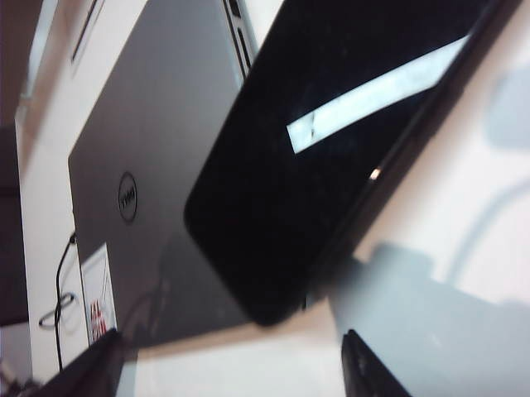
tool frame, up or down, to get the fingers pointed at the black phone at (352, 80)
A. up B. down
A
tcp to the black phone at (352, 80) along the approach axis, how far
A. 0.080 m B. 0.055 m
A
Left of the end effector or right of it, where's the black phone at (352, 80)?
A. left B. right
B
